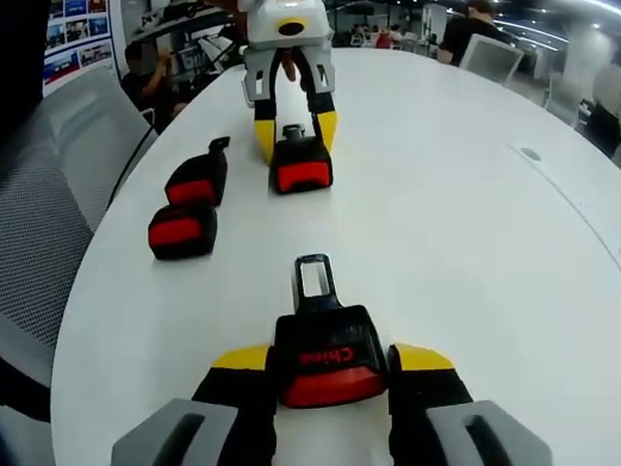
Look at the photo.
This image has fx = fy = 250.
I need to know: is the point at (x=327, y=112) over 0.1 m from the camera? Return a boolean.
True

Depth estimate for the point at (x=291, y=384), please.
0.085 m

Which sits further from the lens, the point at (x=491, y=342) or the point at (x=327, y=137)?
The point at (x=327, y=137)

What depth would a depth sensor at the camera report for the point at (x=407, y=242)?
0.166 m

What's the z-distance of the point at (x=204, y=297) from the camera?
0.146 m

